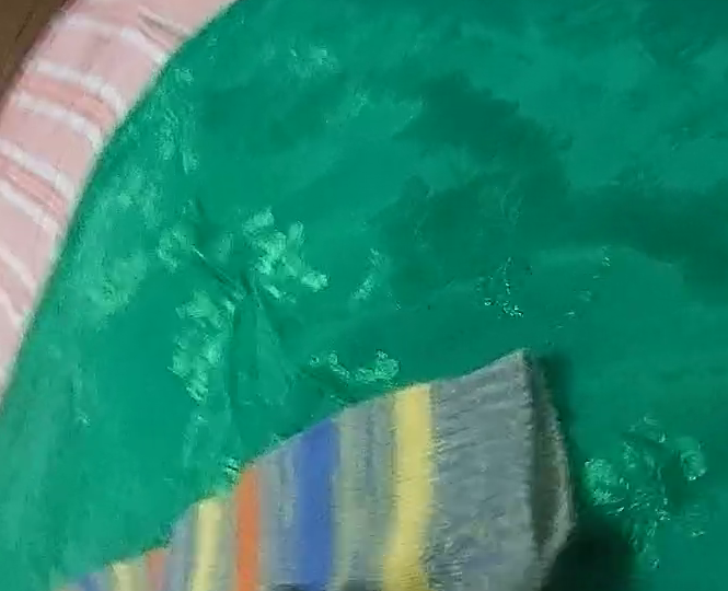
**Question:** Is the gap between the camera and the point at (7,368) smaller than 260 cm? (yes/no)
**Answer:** yes

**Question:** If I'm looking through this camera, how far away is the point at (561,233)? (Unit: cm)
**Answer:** 16.2 cm

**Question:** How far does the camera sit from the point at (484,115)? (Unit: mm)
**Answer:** 217 mm

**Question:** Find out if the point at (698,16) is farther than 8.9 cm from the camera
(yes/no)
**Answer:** yes

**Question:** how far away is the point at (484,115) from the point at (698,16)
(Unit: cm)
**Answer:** 8.3 cm

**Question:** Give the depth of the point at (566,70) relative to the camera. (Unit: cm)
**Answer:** 20.4 cm

